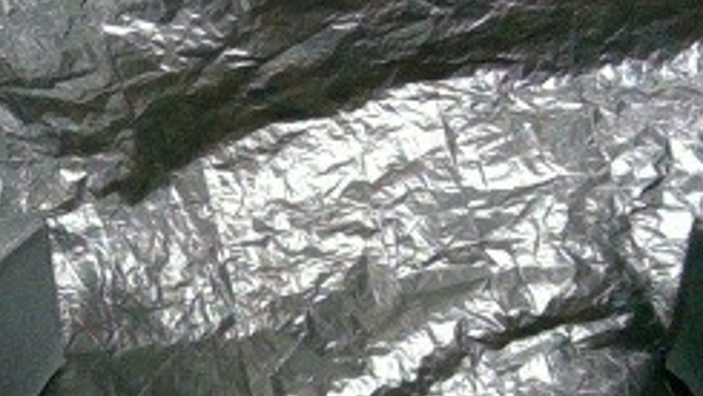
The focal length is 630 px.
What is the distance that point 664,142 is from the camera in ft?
0.43

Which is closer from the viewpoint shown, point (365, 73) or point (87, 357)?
point (87, 357)

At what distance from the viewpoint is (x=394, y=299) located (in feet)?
0.39

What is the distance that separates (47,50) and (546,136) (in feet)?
0.34

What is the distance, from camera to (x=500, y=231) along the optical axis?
12.4 cm

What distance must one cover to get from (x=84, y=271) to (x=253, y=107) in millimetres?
45

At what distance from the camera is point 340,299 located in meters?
0.12

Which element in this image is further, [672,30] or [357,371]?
[672,30]

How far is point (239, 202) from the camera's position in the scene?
12.1 centimetres

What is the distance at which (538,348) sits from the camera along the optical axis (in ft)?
0.38

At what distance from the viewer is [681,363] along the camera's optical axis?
0.10 metres

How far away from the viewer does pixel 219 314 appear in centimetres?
11.3

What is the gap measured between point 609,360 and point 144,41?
0.353ft

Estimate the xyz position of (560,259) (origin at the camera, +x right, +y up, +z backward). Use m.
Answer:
(0.039, -0.012, -0.121)

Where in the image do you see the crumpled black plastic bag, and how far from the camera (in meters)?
(345,216), 0.123 meters

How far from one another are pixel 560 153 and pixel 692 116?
0.03 meters

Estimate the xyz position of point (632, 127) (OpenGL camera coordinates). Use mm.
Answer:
(58, 15, -135)
